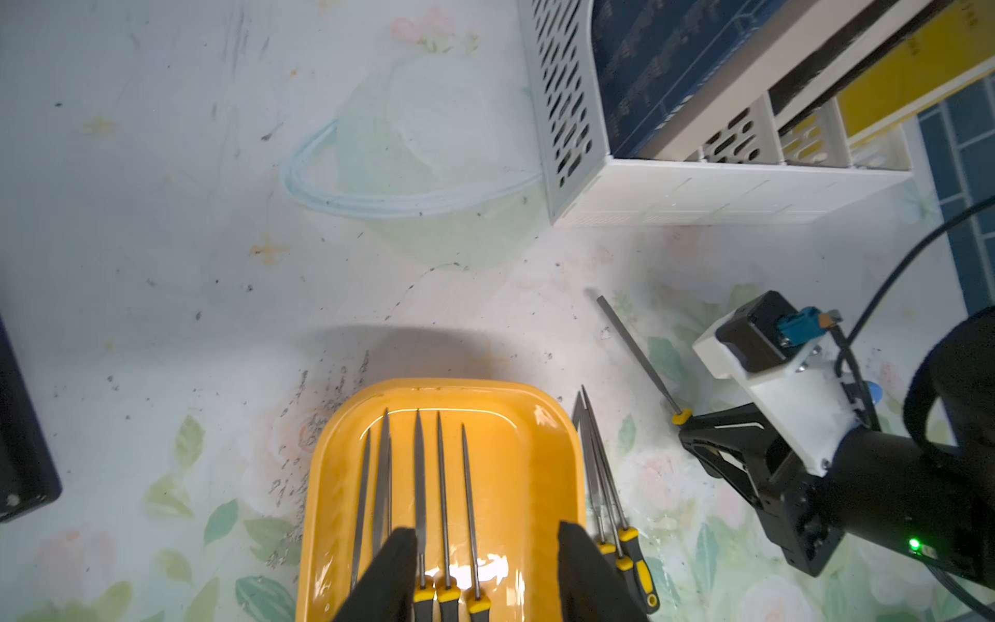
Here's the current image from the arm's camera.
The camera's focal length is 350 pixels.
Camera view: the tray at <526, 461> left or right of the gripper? right
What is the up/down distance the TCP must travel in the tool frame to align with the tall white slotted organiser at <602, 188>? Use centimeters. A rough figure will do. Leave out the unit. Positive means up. 6
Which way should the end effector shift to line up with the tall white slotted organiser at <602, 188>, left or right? right
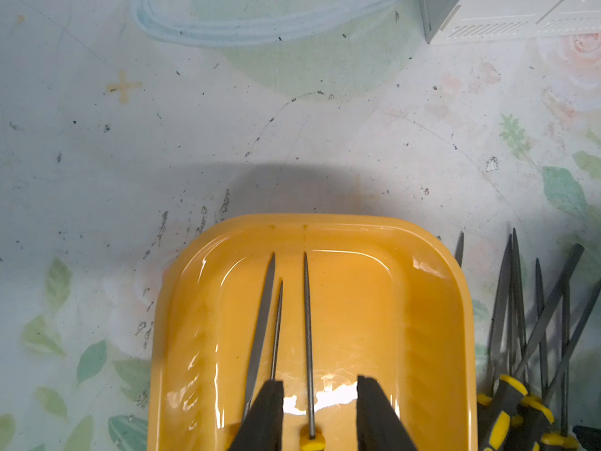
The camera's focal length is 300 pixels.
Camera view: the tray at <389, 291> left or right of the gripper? right
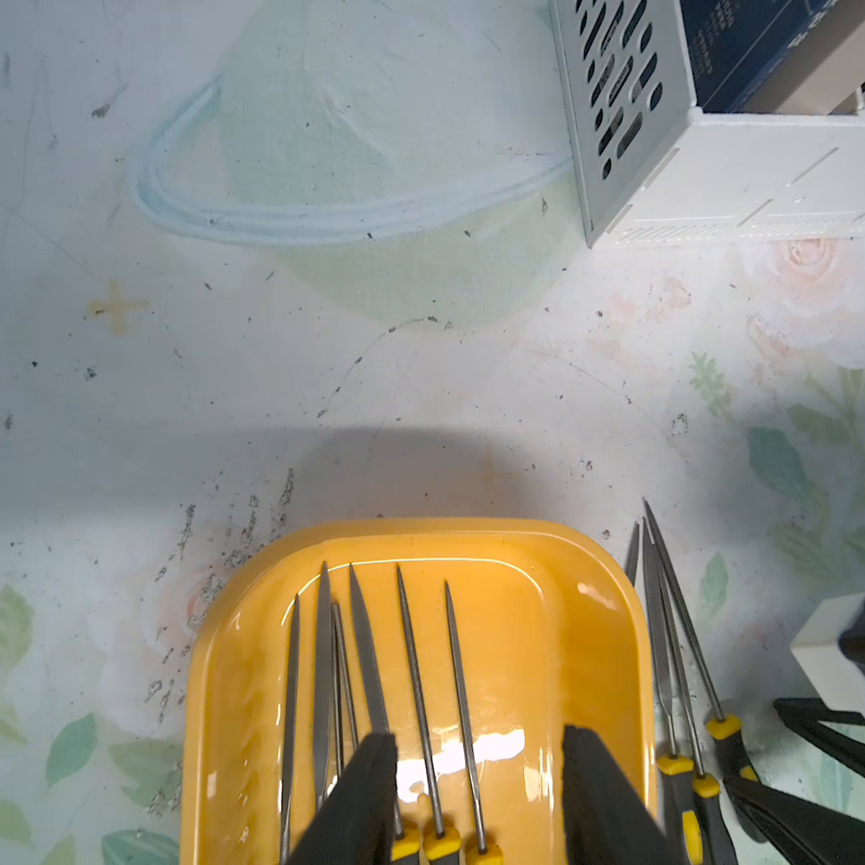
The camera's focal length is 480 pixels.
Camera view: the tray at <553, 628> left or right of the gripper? right
